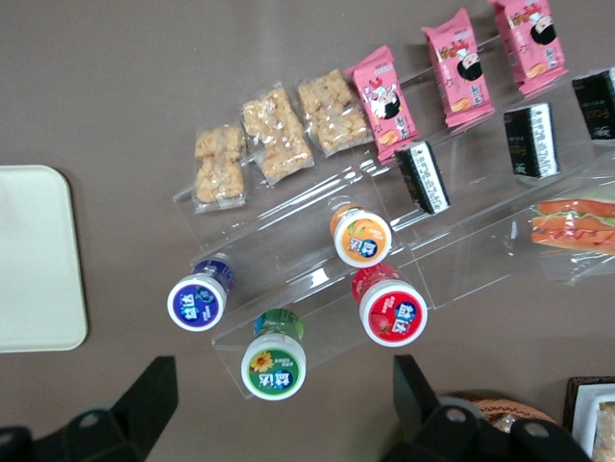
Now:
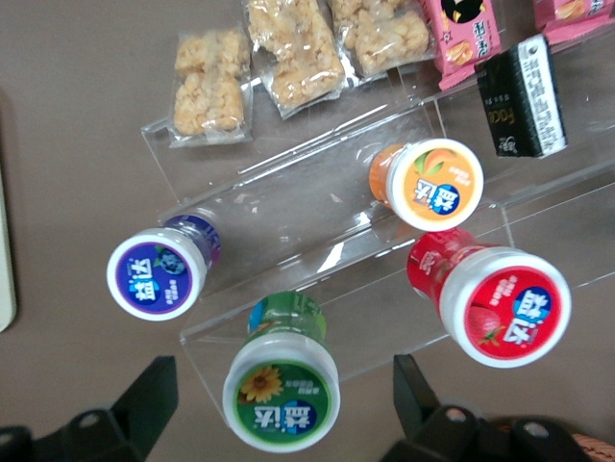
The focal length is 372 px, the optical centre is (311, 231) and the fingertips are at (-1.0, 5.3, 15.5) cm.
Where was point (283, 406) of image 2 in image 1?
[274, 373]
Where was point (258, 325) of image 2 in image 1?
[259, 330]
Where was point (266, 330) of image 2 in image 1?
[264, 333]
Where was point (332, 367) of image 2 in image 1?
[301, 351]
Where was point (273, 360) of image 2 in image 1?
[267, 349]
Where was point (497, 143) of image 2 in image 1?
[413, 201]
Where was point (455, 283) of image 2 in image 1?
[363, 302]
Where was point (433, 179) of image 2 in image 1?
[360, 237]
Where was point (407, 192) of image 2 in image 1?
[345, 245]
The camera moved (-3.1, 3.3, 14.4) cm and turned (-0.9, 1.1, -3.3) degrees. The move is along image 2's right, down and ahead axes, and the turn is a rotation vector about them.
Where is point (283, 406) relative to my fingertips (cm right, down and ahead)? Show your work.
Same point in image 1: (274, 373)
Lens distortion: small
With the camera's turn undone = (274, 373) rotated by (0.9, -1.1, 3.3) degrees = (259, 364)
Disparity in y = 364 - 406 = -42 px
Pixels from centre = 364 - 231 = 133 px
Depth = (focal length * move down - pixels from centre * move ahead) / disparity = (372 * 3.3 - 133 * 14.4) / (-42) = (1227.6 - 1915.2) / (-42) = -687.6 / (-42) = 16.4 cm
Right of the camera = (x - centre x) * depth / focal length = (283 - 311) * 16.4 / 372 = -1.2 cm
Down from the camera = (y - centre y) * depth / focal length = (406 - 231) * 16.4 / 372 = 7.7 cm
Offset = (right, down, depth) - fingertips = (-1.2, 7.7, 16.4) - (-1.0, 5.3, 15.5) = (-0.2, 2.4, 0.9) cm
Between the fingers? no
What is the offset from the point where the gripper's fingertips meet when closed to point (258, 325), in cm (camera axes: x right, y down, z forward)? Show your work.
Same point in image 1: (259, 330)
Lens distortion: small, but there's too little parallax to triangulate reliably
Estimated depth ~ 21.2 cm
Right of the camera = (x - centre x) * depth / focal length = (258 - 311) * 21.2 / 372 = -3.0 cm
Down from the camera = (y - centre y) * depth / focal length = (325 - 231) * 21.2 / 372 = 5.4 cm
Offset = (right, down, depth) - fingertips = (-3.0, 5.4, 21.2) - (-1.0, 5.3, 15.5) = (-2.0, 0.1, 5.7) cm
Between the fingers? no
